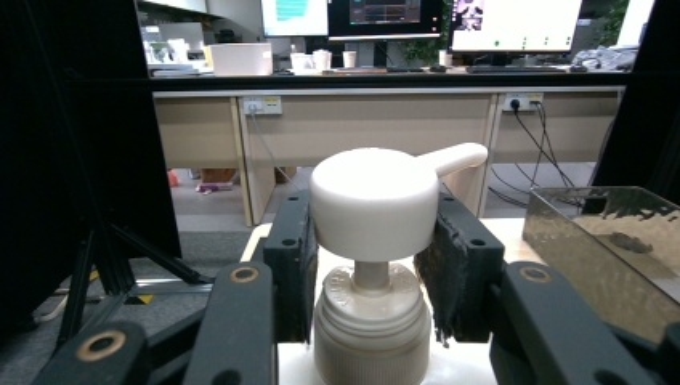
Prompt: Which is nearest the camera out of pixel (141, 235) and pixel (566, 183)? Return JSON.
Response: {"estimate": "pixel (141, 235)"}

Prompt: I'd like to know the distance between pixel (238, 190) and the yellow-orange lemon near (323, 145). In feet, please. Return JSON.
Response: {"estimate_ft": null}

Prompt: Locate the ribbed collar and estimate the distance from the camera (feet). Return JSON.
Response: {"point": [369, 313], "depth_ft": 0.3}

